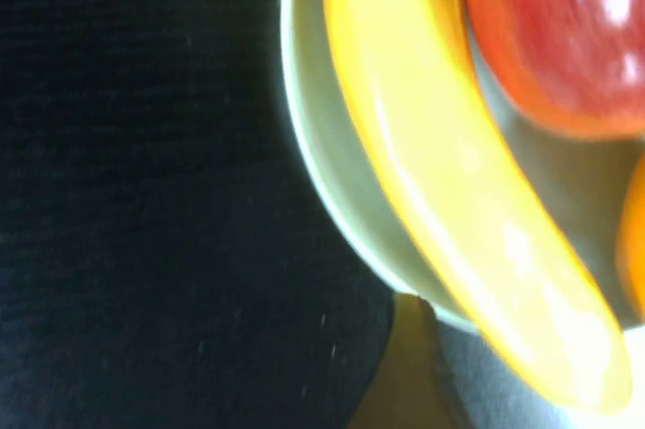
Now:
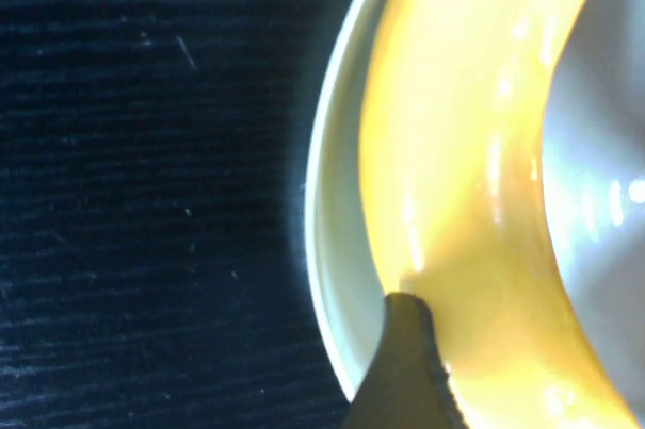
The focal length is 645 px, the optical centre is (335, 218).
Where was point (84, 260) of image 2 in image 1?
[107, 82]
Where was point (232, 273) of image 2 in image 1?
[225, 98]
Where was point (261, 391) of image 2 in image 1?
[249, 199]
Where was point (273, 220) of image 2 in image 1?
[257, 55]
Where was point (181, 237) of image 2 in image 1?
[183, 67]
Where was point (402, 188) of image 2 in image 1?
[353, 2]
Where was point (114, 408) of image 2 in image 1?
[132, 208]
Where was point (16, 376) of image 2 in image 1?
[53, 178]
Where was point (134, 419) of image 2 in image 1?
[148, 218]
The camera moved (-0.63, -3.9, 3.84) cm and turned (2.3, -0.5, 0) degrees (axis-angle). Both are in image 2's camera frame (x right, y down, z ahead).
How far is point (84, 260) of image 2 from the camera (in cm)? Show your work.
Same point in image 1: (107, 82)
Lens distortion: small
Corrected for the turn = (107, 82) rotated by (-2.3, 0.5, 0) degrees = (115, 109)
Shift in y = 109 − 260 = -151 px
Pixels from centre = 109 − 218 = -109 px
Depth = (focal length × move down − pixels from centre × move ahead) / shift = (645 × (-3.9) − (-109) × 3.84) / (-151) = (-2515.5 − (-418.56)) / (-151) = -2096.94 / (-151) = 13.9 cm
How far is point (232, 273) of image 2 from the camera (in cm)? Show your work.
Same point in image 1: (225, 98)
Lens distortion: small
Corrected for the turn = (225, 98) rotated by (-2.3, 0.5, 0) degrees = (231, 125)
Shift in y = 125 − 273 = -148 px
Pixels from centre = 125 − 218 = -93 px
Depth = (focal length × move down − pixels from centre × move ahead) / shift = (645 × (-3.9) − (-93) × 3.84) / (-148) = (-2515.5 − (-357.12)) / (-148) = -2158.38 / (-148) = 14.6 cm
